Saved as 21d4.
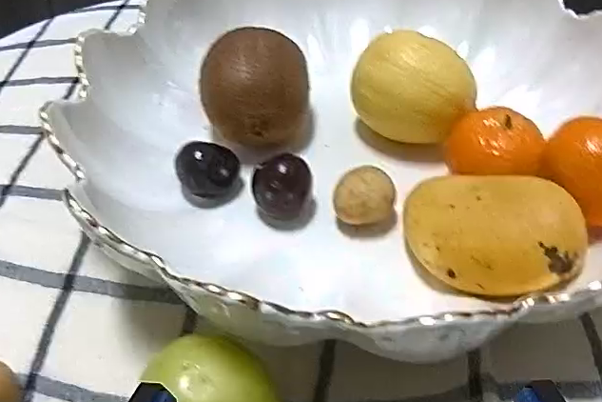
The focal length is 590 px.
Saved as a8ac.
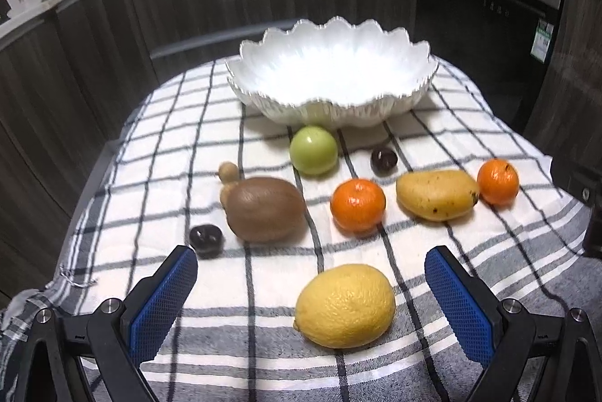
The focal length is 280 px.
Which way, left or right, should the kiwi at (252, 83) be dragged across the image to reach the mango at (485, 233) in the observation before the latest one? Right
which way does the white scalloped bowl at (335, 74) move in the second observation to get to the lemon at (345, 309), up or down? Down
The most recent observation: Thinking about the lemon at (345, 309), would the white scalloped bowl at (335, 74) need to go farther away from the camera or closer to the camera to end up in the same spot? Closer
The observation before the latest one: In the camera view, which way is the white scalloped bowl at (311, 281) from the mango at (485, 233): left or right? Left
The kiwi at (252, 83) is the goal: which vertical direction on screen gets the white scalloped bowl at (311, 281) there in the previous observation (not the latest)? Up
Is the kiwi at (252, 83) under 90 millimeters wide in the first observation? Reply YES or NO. YES
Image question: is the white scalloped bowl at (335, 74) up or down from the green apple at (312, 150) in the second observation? Up
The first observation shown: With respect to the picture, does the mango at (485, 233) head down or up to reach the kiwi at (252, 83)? Up
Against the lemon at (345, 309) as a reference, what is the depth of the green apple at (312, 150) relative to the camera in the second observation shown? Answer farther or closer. Farther
